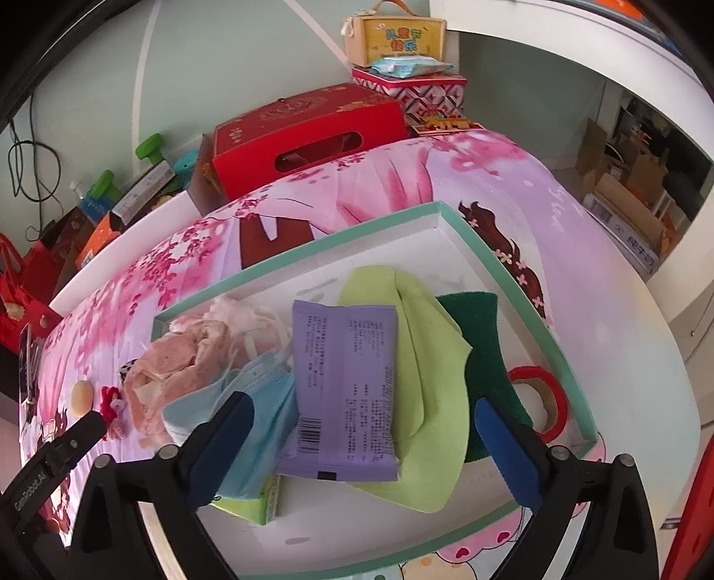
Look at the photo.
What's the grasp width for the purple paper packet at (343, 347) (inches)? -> 2.0 in
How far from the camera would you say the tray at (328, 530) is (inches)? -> 5.4 in
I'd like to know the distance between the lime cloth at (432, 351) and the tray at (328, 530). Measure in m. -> 0.134 m
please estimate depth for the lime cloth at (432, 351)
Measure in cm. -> 13.9 cm
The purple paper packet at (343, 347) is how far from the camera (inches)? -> 5.7 in
